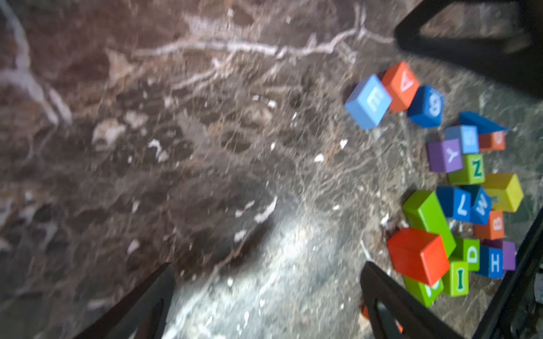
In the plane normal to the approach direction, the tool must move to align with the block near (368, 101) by 8.3 cm right and 6.1 cm up.
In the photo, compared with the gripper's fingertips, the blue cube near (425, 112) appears higher.
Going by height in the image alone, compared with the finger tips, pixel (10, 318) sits lower.
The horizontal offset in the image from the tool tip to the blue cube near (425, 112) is 15.1 cm right.
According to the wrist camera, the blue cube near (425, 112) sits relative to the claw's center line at 4.8 cm up.
